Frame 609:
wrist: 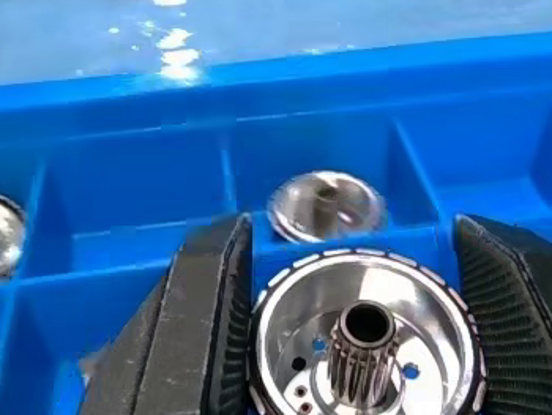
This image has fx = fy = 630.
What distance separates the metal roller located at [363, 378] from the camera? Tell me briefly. 8.2 centimeters.
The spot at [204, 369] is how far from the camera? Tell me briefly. Approximately 6.5 centimeters.
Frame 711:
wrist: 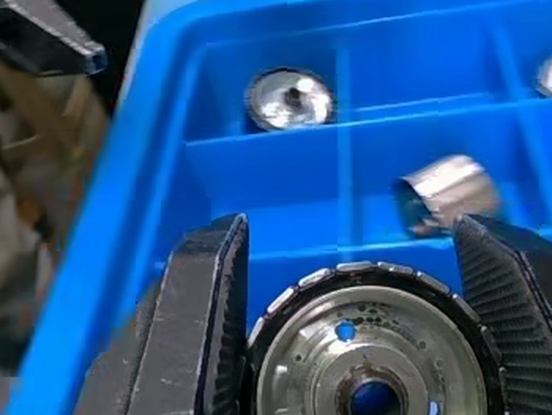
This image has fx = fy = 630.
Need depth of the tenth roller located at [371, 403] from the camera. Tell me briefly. The tenth roller located at [371, 403] sits about 8.1 centimeters away.
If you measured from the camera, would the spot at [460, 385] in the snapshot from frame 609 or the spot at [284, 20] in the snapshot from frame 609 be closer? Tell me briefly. The spot at [460, 385] in the snapshot from frame 609 is closer.
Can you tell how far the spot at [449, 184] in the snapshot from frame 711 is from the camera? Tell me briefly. Roughly 17.8 centimeters from the viewpoint.
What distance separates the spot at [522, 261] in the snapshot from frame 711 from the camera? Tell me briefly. Somewhere near 7.7 centimeters.
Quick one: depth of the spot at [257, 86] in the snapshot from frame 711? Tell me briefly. Approximately 21.1 centimeters.
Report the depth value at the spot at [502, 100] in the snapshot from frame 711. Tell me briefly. 19.9 centimeters from the camera.
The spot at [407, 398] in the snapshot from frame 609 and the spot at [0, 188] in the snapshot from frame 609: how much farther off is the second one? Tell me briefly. Just about 9.0 centimeters.
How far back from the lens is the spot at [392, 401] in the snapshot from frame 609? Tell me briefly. About 8.3 centimeters from the camera.
